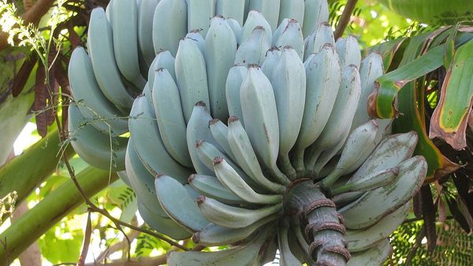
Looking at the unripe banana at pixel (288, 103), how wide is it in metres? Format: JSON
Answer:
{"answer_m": 0.03}
